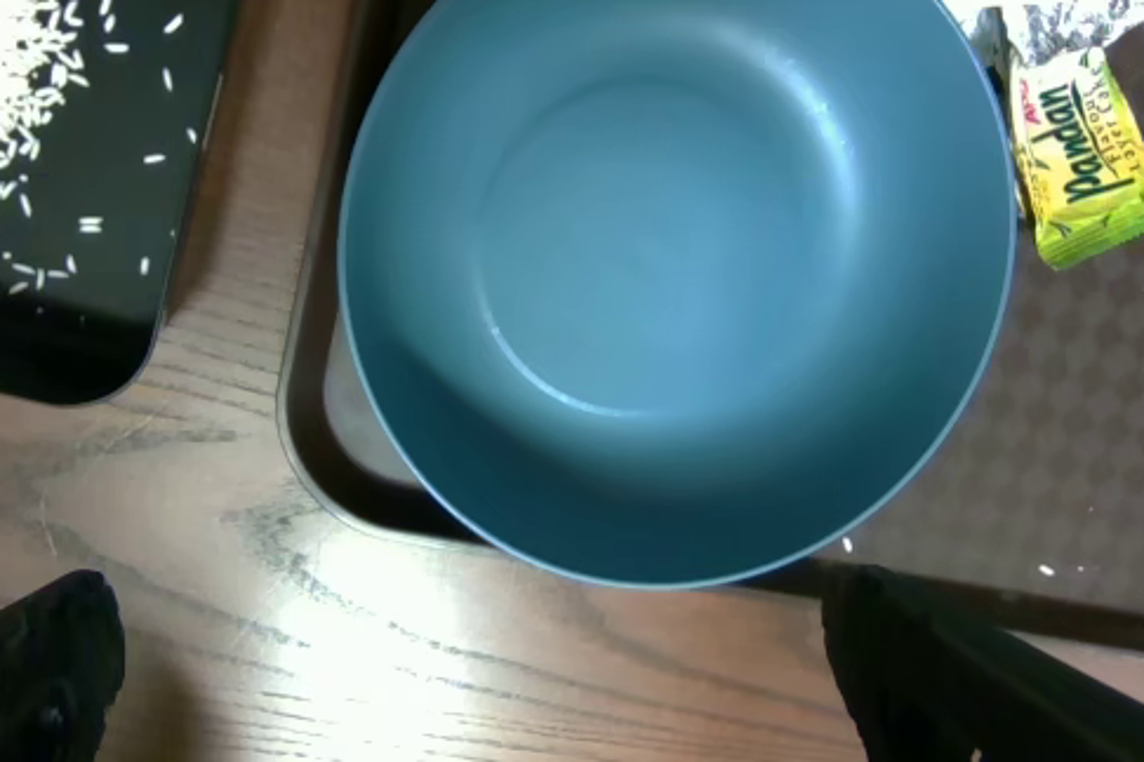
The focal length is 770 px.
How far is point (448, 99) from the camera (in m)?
0.235
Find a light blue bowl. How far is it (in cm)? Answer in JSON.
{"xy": [676, 252], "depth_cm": 27.0}
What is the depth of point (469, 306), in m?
0.265
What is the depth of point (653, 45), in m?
0.253
